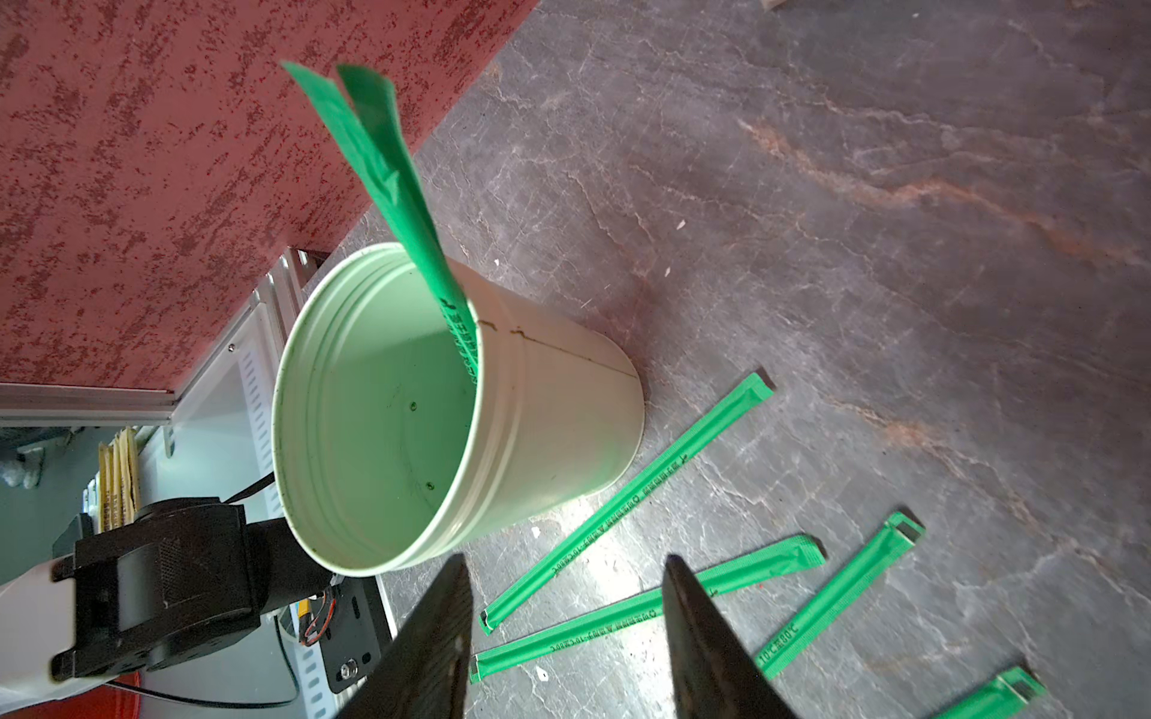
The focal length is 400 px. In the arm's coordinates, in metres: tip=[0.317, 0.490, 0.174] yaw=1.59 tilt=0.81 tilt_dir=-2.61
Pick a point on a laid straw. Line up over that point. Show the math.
Laid straw: at (365, 130)
Where the gripper would land: (695, 505)
Error right in the image ≈ -0.018 m
Error up in the image ≈ 0.084 m
Image right, in the arm's axes = (cos(yaw), sin(yaw)) = (cos(1.59), sin(1.59)) = (-0.019, 1.000)
Image up, in the arm's axes = (-sin(yaw), cos(yaw)) = (-1.000, -0.019)
Move = error right × image right + error up × image up = -0.018 × (-0.019, 1.000) + 0.084 × (-1.000, -0.019) = (-0.084, -0.020) m
Target = tip + move = (0.317, 0.490) + (-0.084, -0.020) = (0.233, 0.470) m
Length of the move = √((-0.084)² + (-0.020)²) = 0.086 m
Lined up before moving (within 0.02 m)? 0.086 ≥ 0.02, so no
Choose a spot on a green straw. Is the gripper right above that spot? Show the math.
Green straw: at (753, 390)
Where the gripper would land: (695, 505)
Error right in the image ≈ 0.036 m
Error up in the image ≈ 0.058 m
Image right, in the arm's axes = (cos(yaw), sin(yaw)) = (cos(1.59), sin(1.59)) = (-0.019, 1.000)
Image up, in the arm's axes = (-sin(yaw), cos(yaw)) = (-1.000, -0.019)
Move = error right × image right + error up × image up = 0.036 × (-0.019, 1.000) + 0.058 × (-1.000, -0.019) = (-0.059, 0.035) m
Target = tip + move = (0.317, 0.490) + (-0.059, 0.035) = (0.258, 0.525) m
Length of the move = √((-0.059)² + 0.035²) = 0.069 m
Lined up (within 0.02 m)? 0.069 ≥ 0.02, so no
